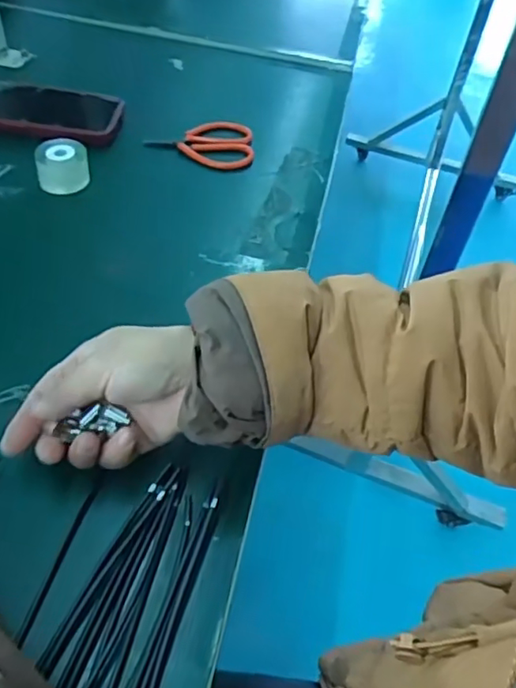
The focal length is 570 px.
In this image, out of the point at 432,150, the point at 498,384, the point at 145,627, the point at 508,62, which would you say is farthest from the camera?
the point at 432,150

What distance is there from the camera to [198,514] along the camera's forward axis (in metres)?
0.364

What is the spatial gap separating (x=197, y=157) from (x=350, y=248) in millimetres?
1561

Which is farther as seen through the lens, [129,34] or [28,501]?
[129,34]

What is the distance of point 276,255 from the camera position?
52.5 cm

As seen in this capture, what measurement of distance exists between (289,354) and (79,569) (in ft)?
0.598

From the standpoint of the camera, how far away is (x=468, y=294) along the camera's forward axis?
325 millimetres

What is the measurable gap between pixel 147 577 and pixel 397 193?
1793 millimetres

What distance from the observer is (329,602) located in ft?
3.454

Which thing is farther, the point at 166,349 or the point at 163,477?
the point at 163,477

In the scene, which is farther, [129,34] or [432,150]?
[432,150]

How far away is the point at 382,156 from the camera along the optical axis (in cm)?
185.9

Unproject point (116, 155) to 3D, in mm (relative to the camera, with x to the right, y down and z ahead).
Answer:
(-151, -203, 609)

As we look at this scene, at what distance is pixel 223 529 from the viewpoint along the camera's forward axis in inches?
14.51

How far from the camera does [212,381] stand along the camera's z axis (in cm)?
31.0

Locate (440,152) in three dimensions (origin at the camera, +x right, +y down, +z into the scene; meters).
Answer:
(0.573, -0.603, 1.762)

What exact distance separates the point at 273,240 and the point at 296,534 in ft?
2.368

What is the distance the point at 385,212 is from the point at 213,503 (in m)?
1.787

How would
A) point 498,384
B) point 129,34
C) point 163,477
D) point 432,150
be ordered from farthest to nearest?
point 432,150 > point 129,34 > point 163,477 > point 498,384

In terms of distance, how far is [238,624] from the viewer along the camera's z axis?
3.417 ft

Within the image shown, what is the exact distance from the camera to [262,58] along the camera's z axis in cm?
76.3

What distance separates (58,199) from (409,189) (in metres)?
1.563

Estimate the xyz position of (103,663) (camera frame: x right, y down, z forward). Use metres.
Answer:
(-0.083, 0.172, 0.318)
